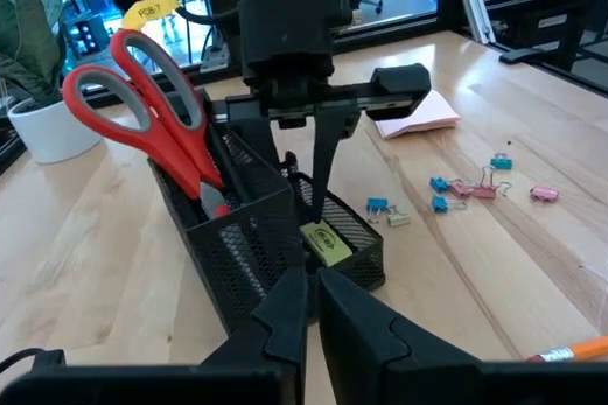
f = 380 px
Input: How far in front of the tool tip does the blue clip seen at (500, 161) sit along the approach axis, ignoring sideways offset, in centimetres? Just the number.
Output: 22.0
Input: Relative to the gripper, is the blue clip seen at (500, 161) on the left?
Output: No.
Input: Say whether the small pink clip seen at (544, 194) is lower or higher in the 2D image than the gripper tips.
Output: Higher.
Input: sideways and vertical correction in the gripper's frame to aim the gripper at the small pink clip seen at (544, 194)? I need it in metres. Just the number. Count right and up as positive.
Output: (0.192, -0.026)
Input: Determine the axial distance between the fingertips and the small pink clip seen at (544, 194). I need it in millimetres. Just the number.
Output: 171
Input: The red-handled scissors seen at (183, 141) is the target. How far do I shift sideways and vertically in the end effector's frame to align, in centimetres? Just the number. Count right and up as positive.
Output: (-5.9, 2.1)
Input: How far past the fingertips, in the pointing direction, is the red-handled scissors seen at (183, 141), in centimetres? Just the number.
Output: 11.4
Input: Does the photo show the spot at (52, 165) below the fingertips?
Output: No.
